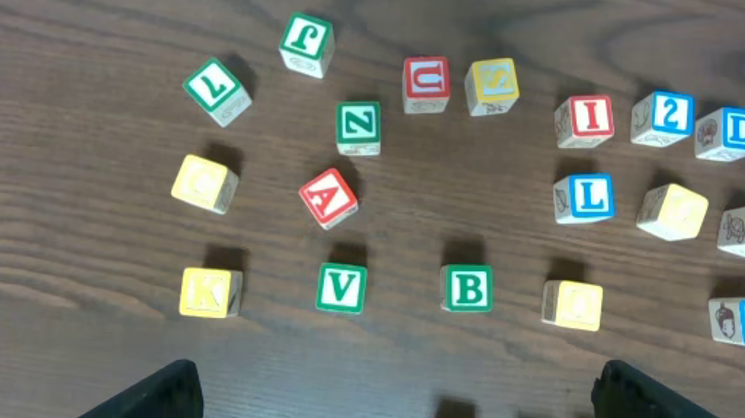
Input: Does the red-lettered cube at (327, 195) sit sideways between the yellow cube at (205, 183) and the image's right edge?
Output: Yes
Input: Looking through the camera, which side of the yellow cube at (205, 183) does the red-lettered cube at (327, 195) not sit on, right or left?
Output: Left
